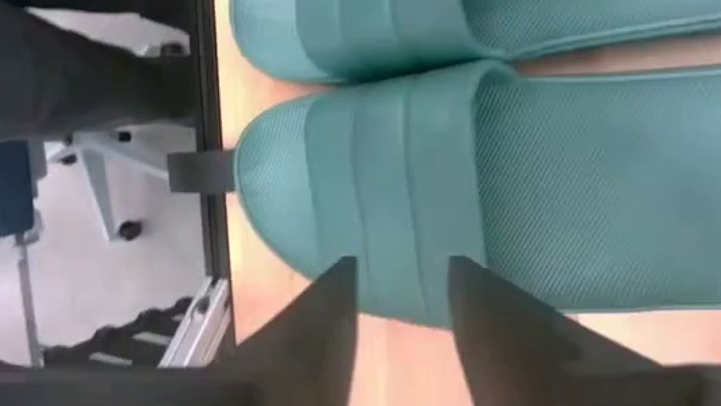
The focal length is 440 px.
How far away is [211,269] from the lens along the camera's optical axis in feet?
0.917

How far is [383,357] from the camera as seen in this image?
23.8 centimetres

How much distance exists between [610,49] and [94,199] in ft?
5.328

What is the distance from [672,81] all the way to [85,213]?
71.43 inches

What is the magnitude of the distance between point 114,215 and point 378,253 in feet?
5.231

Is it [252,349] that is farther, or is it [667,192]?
[667,192]

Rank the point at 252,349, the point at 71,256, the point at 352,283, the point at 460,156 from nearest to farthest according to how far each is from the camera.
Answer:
1. the point at 252,349
2. the point at 352,283
3. the point at 460,156
4. the point at 71,256

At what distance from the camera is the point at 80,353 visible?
373mm

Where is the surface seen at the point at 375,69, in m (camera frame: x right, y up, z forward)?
(0.006, 0.053, 0.173)

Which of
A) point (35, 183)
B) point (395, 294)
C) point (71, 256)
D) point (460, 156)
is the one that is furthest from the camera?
point (71, 256)

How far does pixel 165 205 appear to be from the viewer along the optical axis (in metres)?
1.421

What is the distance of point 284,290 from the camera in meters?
0.258

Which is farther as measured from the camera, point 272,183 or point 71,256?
point 71,256

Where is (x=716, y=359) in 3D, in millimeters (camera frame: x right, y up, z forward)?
(143, -63, 172)

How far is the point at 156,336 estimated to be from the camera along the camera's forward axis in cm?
39.0

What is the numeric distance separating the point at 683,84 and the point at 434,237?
9.9cm

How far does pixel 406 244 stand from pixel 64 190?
1818 millimetres

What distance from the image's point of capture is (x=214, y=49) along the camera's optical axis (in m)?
0.256

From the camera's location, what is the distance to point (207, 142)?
26.7 centimetres

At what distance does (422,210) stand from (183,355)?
0.182m

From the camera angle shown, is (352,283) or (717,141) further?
(717,141)

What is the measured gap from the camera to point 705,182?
14.5 cm

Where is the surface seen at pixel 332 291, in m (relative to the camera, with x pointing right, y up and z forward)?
(-0.005, -0.017, 0.083)
